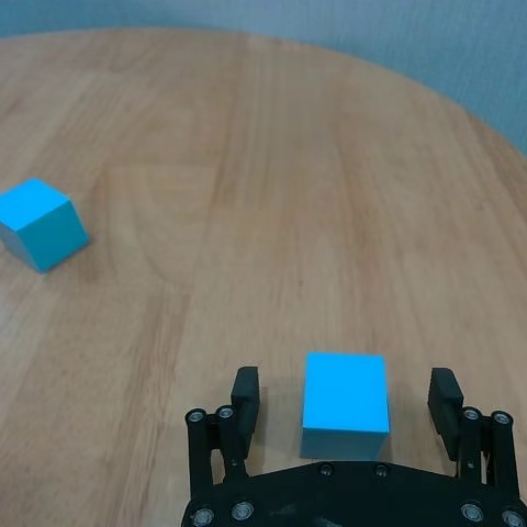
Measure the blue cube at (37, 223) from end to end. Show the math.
True span ≈ 4.2 cm
Edges: (14, 187), (61, 259)
Apparent span = √((61 - 14)² + (259 - 187)²) = 86 px
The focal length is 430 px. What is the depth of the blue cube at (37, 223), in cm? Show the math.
Distance from the camera = focal length × true span / apparent span = 430 × 4.2 / 86 = 21.0 cm
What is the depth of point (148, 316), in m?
0.21
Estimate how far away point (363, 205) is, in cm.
27.4
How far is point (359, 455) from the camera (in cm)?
16.4
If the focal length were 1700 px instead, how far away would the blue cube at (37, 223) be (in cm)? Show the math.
Distance from the camera = focal length × true span / apparent span = 1700 × 4.2 / 86 = 83.0 cm
